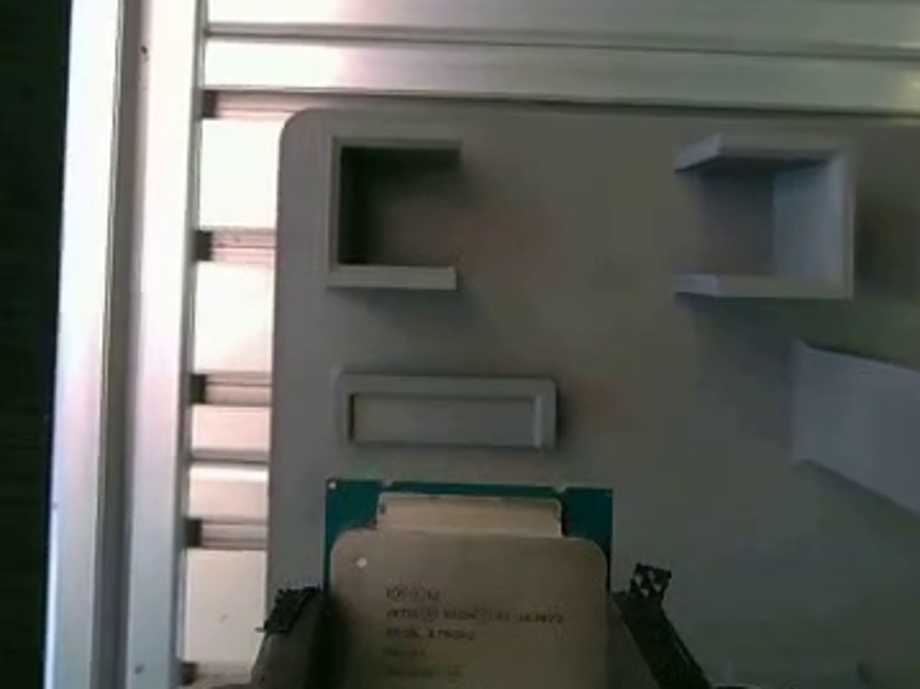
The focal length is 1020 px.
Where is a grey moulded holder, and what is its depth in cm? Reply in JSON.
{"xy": [775, 195], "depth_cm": 27.5}
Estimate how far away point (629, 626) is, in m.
0.14
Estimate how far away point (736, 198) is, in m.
0.28
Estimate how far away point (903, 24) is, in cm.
28.5
